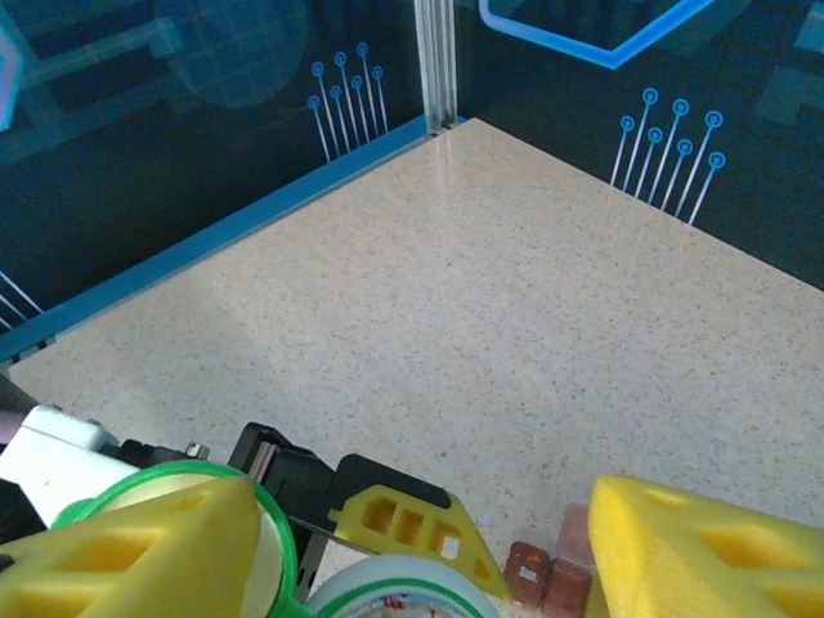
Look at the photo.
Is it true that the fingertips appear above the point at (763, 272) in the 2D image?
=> No.
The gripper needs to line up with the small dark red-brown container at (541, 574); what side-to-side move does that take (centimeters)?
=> Should be 8.7 cm right.
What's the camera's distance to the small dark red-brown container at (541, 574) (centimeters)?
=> It's 34.8 cm away.
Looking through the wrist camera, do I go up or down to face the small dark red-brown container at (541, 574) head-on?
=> Down in the wrist-cam view.
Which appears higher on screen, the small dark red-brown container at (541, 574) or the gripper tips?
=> The gripper tips are higher in the picture.
